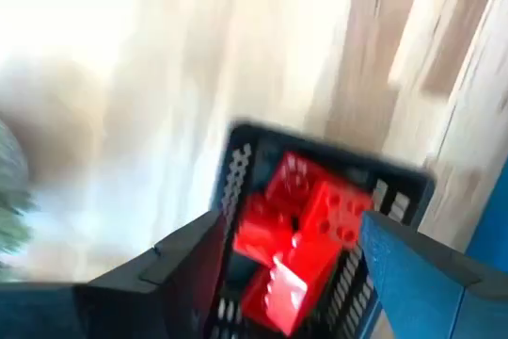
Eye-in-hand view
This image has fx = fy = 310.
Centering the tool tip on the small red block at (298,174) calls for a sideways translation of 0.8 cm to the right.
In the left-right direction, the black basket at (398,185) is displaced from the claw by 6.7 cm to the right.
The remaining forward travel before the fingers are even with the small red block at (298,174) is 8.9 cm.
